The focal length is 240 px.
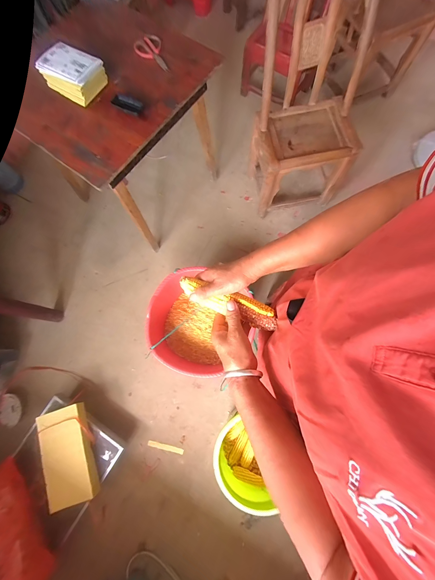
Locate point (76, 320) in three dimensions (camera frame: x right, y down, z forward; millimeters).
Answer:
(-791, 172, 1358)

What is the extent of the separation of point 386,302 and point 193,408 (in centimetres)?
123.8

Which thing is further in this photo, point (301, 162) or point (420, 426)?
point (301, 162)

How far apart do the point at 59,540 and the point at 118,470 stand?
29.1 cm

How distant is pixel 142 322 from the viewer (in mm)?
1362

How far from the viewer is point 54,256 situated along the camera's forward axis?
1.46m

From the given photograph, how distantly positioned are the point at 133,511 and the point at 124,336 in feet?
2.66

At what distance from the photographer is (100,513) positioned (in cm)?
110.3

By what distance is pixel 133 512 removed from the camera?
113.1 cm

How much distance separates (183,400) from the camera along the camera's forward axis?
125.0cm

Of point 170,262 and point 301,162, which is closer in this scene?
point 301,162

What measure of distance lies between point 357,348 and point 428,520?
9.7 cm

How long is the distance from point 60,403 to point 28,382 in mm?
282

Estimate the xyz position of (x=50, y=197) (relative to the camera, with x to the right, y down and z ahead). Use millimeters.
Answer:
(-1068, -593, 1549)

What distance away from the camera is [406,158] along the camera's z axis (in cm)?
158.1

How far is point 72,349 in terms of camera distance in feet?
4.34

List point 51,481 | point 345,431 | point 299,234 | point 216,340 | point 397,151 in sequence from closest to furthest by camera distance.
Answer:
1. point 345,431
2. point 299,234
3. point 216,340
4. point 51,481
5. point 397,151

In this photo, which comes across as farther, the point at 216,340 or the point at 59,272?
the point at 59,272

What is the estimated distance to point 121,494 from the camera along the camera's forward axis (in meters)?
1.14

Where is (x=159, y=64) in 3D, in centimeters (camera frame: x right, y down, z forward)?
(-21.0, -82.2, 88.3)

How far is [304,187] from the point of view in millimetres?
1531

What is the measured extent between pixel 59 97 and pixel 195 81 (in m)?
0.50

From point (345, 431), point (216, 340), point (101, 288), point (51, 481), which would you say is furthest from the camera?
point (101, 288)
